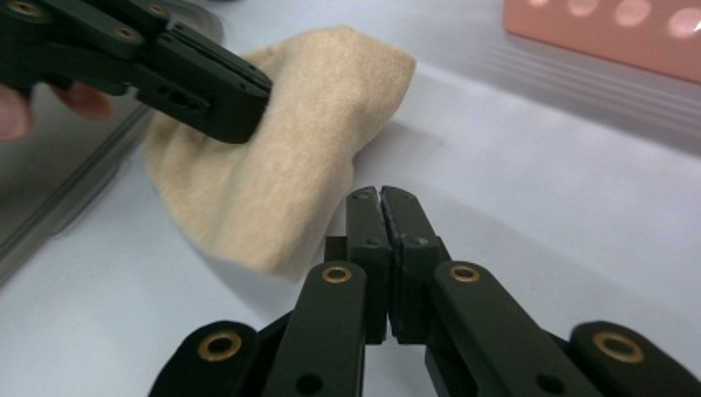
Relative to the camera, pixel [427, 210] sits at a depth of 0.13 m.
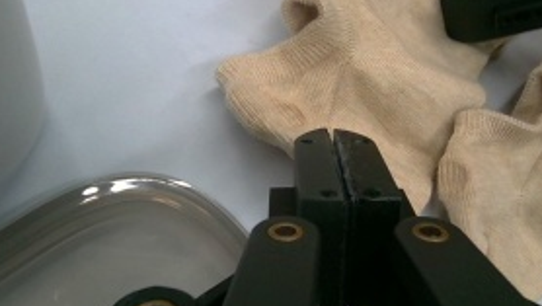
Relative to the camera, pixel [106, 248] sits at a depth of 0.11 m.
